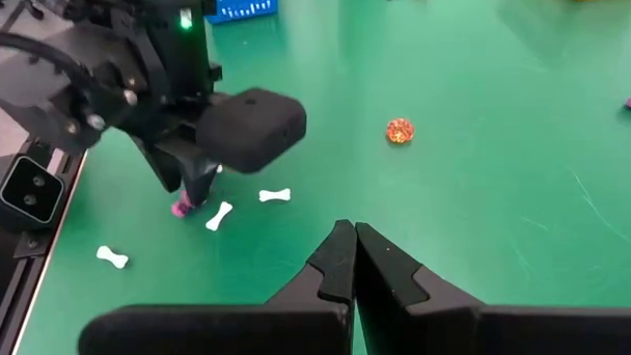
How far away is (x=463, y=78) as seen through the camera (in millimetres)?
339

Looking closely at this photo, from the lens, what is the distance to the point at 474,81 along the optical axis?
0.335 meters

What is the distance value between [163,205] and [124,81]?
5.48 inches

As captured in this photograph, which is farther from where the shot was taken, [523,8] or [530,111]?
[523,8]

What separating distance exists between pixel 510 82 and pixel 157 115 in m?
0.321

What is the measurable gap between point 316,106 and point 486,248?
7.81 inches

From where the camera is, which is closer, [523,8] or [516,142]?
[516,142]

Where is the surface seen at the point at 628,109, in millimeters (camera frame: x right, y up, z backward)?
(284, 62, -295)

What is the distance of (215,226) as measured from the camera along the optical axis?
0.264 metres

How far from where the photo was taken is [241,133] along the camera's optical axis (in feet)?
0.569

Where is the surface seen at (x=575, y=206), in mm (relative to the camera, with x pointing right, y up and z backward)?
(195, -22, -245)

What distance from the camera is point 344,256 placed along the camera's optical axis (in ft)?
0.258

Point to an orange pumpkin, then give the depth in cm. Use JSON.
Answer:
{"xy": [400, 130], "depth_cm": 29.9}

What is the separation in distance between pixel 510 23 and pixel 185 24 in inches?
14.83

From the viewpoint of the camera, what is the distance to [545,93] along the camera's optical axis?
31.6 centimetres

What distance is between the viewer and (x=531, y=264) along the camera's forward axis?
0.223m

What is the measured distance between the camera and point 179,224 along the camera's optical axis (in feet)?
0.885

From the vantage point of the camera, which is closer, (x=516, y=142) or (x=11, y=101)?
(x=11, y=101)
